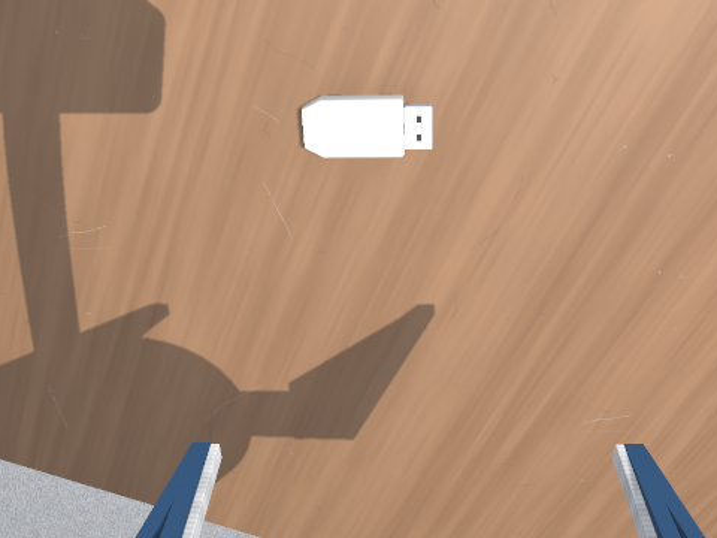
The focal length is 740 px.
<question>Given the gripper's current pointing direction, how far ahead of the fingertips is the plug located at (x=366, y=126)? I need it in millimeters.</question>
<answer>Looks like 103 mm.</answer>
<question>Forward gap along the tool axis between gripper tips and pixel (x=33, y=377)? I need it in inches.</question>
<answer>4.5 in along the approach axis.</answer>
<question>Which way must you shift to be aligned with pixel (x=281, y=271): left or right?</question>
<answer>Pretty sure it's left.</answer>
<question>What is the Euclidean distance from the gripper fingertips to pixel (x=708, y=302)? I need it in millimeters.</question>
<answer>My estimate: 157 mm.</answer>
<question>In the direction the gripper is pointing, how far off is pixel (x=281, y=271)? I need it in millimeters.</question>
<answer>Approximately 112 mm.</answer>
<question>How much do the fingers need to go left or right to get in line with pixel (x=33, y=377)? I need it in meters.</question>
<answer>From here, 0.152 m to the left.</answer>
